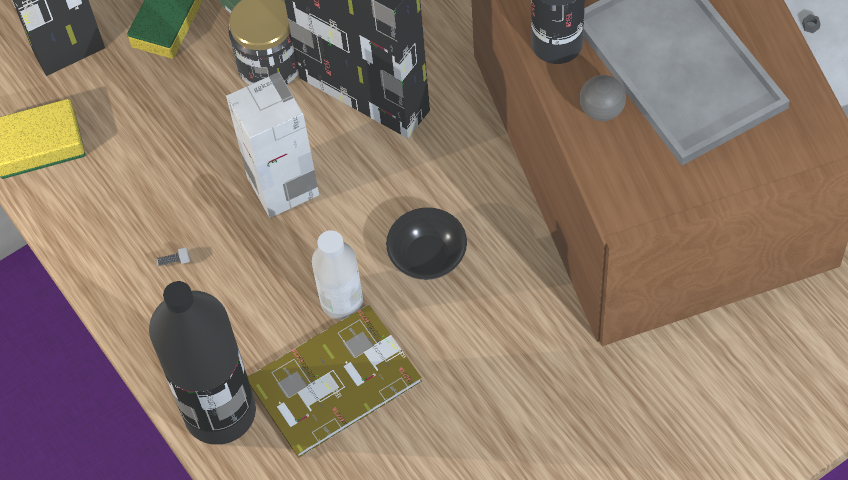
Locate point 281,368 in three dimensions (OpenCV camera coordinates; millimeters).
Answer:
(-172, 155, 2298)

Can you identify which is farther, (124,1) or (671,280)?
(124,1)

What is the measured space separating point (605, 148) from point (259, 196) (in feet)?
1.613

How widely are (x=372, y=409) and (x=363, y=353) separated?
7.2 cm

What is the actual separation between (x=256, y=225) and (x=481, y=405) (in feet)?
1.242

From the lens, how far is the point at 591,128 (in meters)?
2.159

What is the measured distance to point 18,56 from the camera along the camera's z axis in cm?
255.0

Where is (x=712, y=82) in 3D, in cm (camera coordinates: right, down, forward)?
(33.0, -18.0, 217.7)

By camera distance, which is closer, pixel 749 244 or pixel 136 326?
pixel 749 244

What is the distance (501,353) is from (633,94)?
1.198 ft

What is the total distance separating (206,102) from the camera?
8.201 ft

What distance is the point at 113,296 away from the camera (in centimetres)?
236.9

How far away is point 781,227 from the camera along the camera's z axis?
7.167 ft

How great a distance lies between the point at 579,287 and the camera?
2.305 m

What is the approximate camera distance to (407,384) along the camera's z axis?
2.279m

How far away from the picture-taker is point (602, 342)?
229.3 centimetres

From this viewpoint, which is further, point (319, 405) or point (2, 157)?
point (2, 157)
